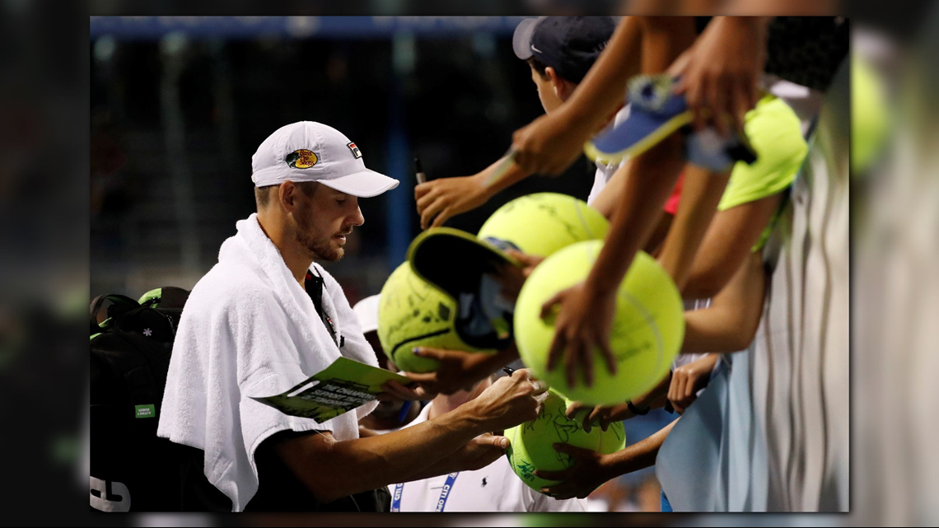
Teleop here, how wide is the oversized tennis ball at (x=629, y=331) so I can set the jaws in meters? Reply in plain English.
Roughly 0.23 m.

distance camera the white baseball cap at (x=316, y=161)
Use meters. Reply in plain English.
The depth is 2.69 m.

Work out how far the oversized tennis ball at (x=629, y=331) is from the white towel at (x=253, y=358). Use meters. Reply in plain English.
Looks like 0.94 m.

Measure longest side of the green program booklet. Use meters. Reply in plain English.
It measures roughly 0.26 m.

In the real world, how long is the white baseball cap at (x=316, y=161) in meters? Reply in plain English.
close to 0.27 m

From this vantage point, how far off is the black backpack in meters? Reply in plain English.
It's 2.78 m away.

